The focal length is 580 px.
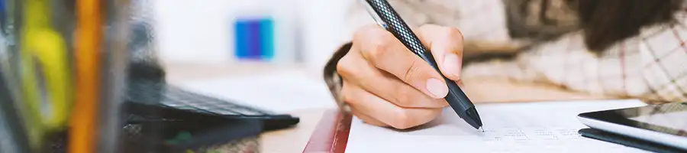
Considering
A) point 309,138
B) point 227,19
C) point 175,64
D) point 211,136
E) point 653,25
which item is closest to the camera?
point 211,136

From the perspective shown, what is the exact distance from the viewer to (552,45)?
23.2 inches

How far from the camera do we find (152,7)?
0.21 meters

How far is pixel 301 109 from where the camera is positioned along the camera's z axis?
459mm

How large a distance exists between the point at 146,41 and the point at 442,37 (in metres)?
0.19

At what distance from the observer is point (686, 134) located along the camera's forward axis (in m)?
0.24

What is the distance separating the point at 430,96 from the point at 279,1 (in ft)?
2.74

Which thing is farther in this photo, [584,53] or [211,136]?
[584,53]

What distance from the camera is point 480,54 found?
0.62 m

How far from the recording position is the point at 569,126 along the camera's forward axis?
33 centimetres

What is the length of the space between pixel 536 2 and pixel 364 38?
0.30 m

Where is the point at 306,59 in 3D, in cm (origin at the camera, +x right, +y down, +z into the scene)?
(-7, -3, 107)

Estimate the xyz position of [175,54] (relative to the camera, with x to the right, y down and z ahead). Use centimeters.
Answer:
(-34, -4, 117)

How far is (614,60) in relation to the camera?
55 cm

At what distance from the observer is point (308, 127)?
37 centimetres

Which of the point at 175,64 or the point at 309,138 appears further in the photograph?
the point at 175,64

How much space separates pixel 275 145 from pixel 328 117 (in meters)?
0.10

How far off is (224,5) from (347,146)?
905 mm

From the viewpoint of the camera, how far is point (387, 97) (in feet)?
1.20

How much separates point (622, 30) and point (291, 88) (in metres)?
0.34

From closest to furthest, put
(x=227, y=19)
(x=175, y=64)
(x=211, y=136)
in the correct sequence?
(x=211, y=136) < (x=175, y=64) < (x=227, y=19)

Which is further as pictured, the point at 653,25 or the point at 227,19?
the point at 227,19

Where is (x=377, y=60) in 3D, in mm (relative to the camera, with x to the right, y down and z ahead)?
(21, -10, 350)
